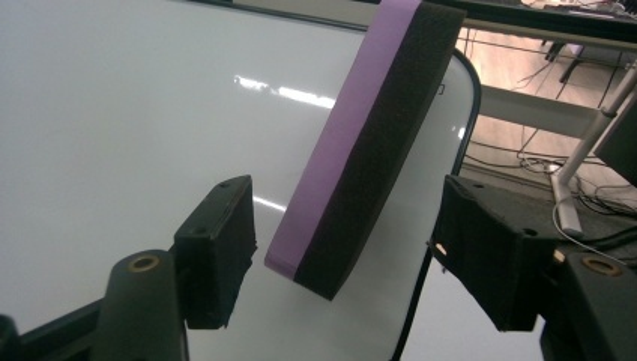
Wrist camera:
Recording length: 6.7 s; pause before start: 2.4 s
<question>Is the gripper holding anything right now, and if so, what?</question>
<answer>Nothing, its jaws are open</answer>
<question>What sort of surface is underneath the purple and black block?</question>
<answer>A shiny white board</answer>
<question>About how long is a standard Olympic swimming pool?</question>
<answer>50 metres</answer>
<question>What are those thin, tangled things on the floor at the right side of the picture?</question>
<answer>Cables</answer>
<question>Which is at less depth: the surface at (241, 185) or the eraser at (361, 151)? Reply in plain English.</question>
<answer>The closer one is the surface at (241, 185).</answer>
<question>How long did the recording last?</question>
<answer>The recording lasted 6.7 seconds.</answer>
<question>I'm trying to figure out if the surface at (564, 77) or the surface at (529, 337) is closer to the camera. Which? Reply in plain English.</question>
<answer>Should be the surface at (529, 337).</answer>
